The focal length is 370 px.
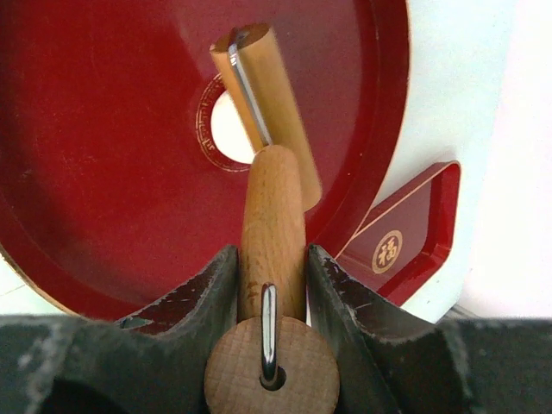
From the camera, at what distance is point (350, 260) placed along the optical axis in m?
0.392

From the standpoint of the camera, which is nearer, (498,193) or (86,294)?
(86,294)

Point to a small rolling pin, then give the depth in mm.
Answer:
(274,216), 136 mm

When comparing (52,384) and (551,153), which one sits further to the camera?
(551,153)

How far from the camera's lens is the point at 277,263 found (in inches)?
4.78

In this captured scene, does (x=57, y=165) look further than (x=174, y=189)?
No

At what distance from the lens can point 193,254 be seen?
26.1 cm

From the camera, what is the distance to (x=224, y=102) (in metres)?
0.215

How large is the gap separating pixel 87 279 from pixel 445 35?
0.378 metres

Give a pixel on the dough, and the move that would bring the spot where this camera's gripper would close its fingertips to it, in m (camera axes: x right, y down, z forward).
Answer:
(225, 130), offset (-0.028, -0.063, 0.069)

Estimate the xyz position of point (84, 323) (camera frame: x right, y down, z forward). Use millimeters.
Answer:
(-18, 11, 34)

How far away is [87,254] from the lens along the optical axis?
0.697ft

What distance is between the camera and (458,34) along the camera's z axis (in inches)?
14.85

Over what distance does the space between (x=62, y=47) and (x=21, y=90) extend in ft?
0.089

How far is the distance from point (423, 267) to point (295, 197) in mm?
417

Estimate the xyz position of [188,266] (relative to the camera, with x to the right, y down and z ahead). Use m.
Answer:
(-0.062, 0.042, 0.262)

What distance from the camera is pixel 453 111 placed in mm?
424

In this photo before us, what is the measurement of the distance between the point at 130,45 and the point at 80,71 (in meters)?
0.029

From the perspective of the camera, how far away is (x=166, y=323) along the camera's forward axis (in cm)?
7.3
